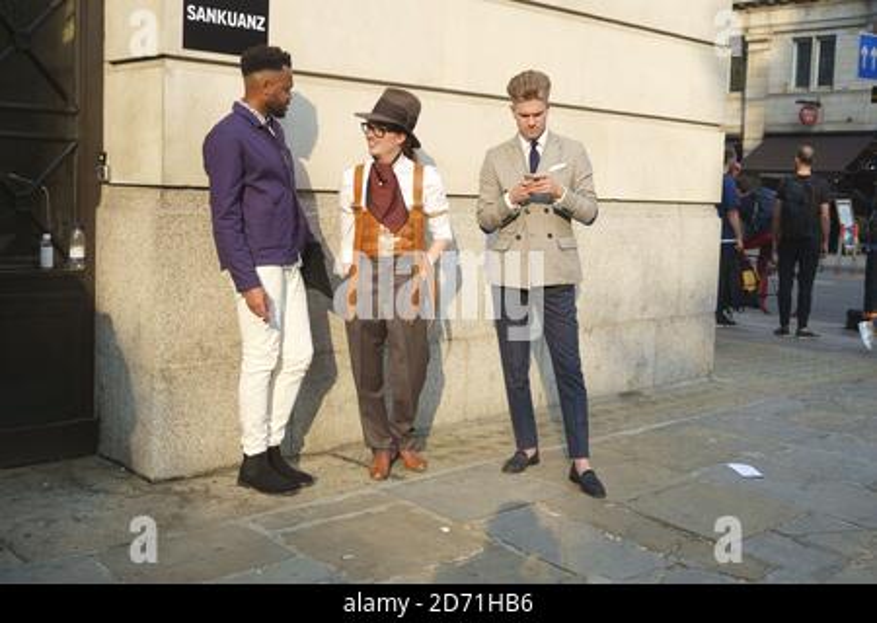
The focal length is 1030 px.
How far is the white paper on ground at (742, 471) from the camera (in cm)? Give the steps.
Edges: (726, 465), (763, 476)
Actual size ≈ 20.8 cm
Apparent size = √((763 - 726)² + (476 - 465)²) = 39 px
Distance from the camera = focal length · actual size / apparent size = 1030 · 20.8 / 39 = 549.3 cm
